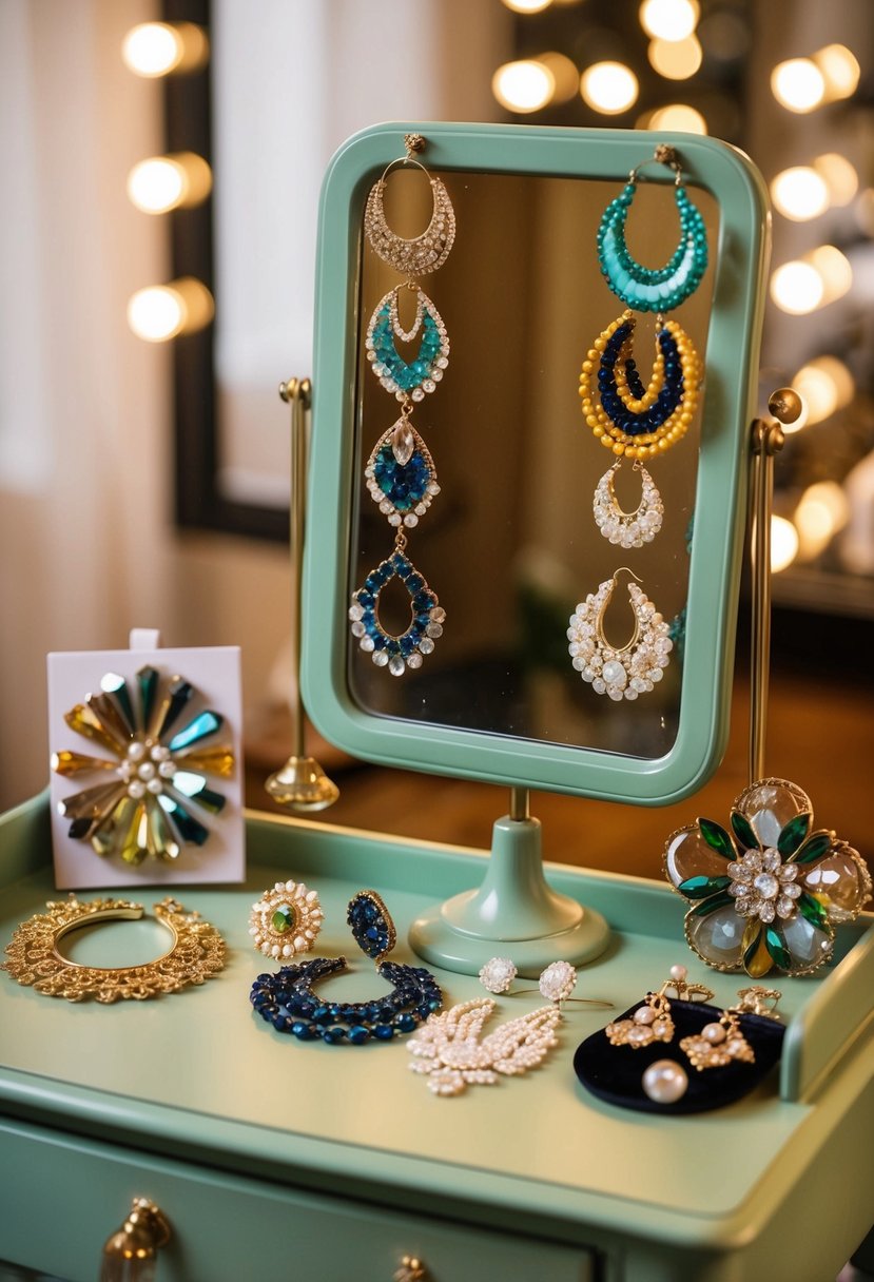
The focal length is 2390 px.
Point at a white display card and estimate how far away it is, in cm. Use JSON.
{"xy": [148, 765], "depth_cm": 104.1}
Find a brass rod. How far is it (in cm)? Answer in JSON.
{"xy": [760, 561], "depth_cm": 95.0}
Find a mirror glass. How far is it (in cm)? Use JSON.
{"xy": [528, 462], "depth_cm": 95.8}
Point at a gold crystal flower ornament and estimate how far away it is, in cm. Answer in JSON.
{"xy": [766, 884], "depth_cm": 94.4}
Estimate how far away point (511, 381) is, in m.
0.954
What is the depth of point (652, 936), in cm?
100.9
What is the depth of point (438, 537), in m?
0.981
